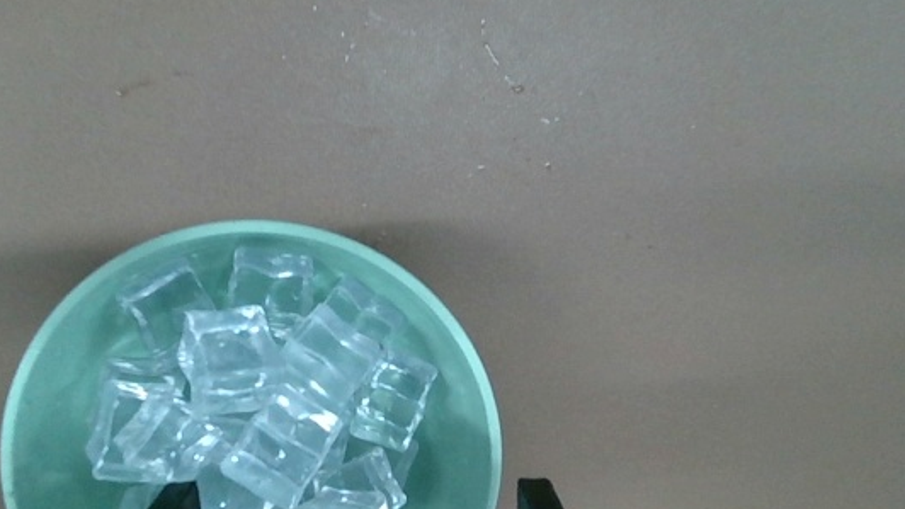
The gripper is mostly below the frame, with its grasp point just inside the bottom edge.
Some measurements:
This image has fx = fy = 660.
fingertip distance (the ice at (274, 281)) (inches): 2.5
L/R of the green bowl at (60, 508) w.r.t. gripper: left
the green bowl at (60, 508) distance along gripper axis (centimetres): 1.9
